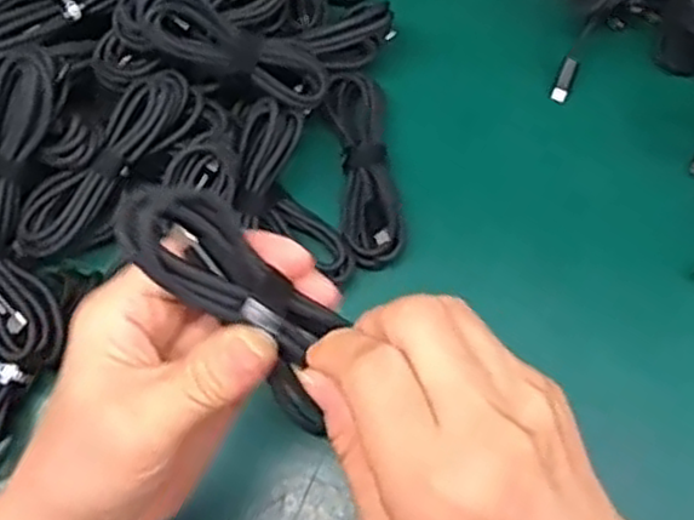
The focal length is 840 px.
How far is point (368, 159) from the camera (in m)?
0.455
